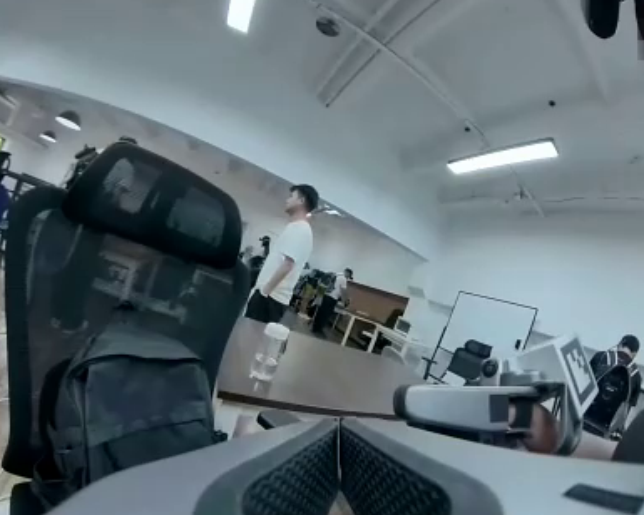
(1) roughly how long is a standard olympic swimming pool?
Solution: 50 metres
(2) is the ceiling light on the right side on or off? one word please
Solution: on
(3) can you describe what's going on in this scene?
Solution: it's a bright indoor workspace with white walls, desks, office chairs and a whiteboard, seen at a tilt from a gripper. a man in a white t-shirt is standing near the middle, and a few other people are further back and off to the right. a dark bag rests on a black chair on the left, and another gripper-like device with a black and white marker is on the right.
(4) I want the one farther from the camera, the spot at 454,124 or the spot at 403,281.
Solution: Depth comparison of the spot at 454,124 and the spot at 403,281: the farther is the spot at 403,281.
(5) From the camera, how far is the person at 293,248 in m?
Solution: From where the picture was taken, the person at 293,248 is about 1.85 m away.
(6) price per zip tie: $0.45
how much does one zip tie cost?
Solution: $0.45
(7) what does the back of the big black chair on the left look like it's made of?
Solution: black mesh fabric
(8) For the spot at 408,301 and the backpack at 139,400, whose distance to the camera is larger?
Solution: Of the two, the spot at 408,301 and the backpack at 139,400, the farther is the spot at 408,301.
